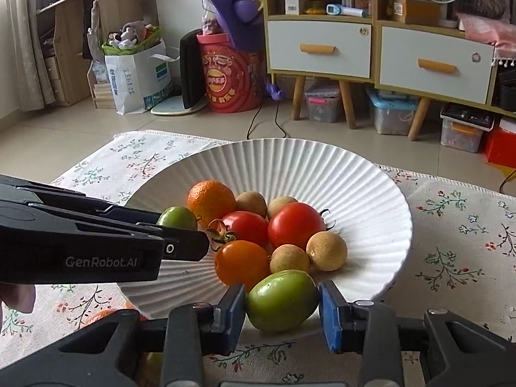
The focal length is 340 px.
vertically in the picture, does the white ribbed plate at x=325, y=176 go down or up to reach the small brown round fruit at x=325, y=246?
Down
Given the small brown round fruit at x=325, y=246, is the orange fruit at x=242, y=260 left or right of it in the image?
Left
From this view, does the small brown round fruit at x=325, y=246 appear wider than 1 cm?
Yes
